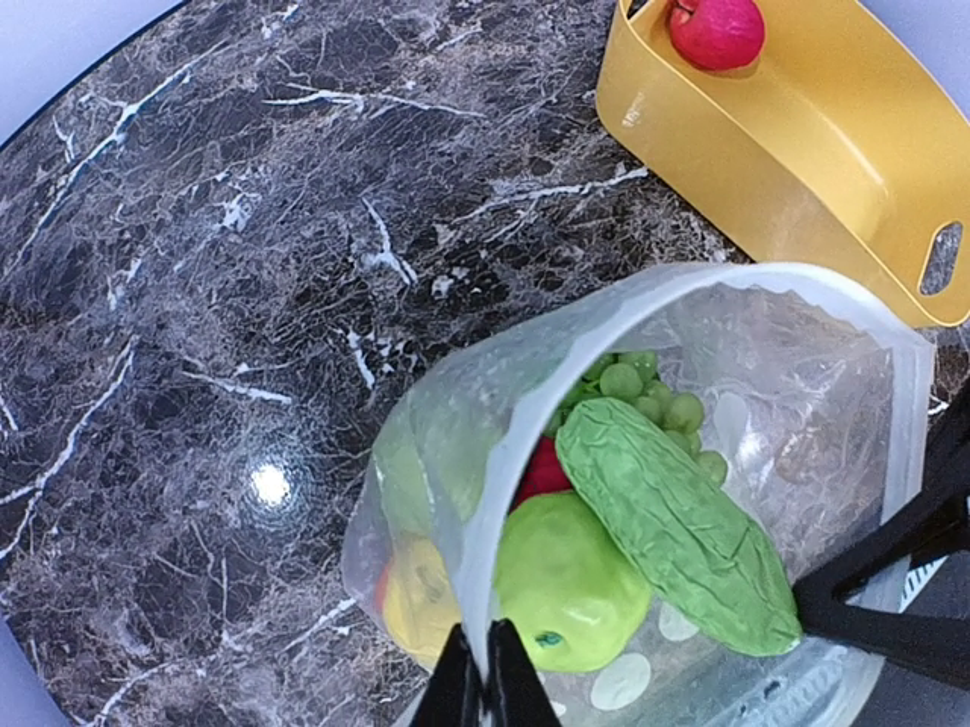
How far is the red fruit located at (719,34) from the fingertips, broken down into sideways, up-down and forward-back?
Right by 0.183 metres, up by 0.192 metres and forward by 0.321 metres
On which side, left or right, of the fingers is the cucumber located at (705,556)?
Right
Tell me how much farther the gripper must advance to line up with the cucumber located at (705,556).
0.042 metres
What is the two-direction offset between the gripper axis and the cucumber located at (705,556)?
Right by 0.068 metres and down by 0.022 metres
